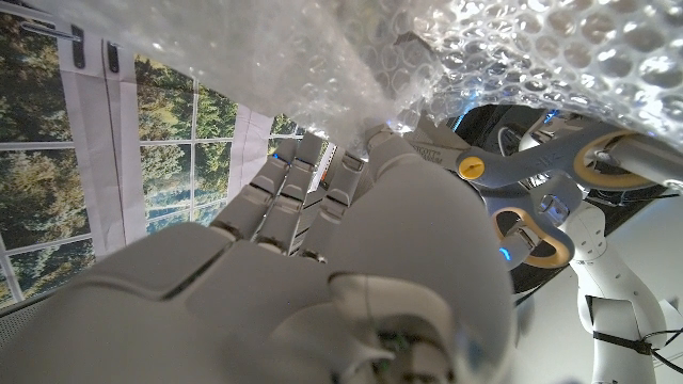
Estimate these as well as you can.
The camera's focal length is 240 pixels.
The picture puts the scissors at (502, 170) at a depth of 0.170 m.
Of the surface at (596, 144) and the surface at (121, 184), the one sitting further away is the surface at (121, 184).
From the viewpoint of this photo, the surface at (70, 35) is 0.388 m away.
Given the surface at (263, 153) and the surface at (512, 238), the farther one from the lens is the surface at (263, 153).
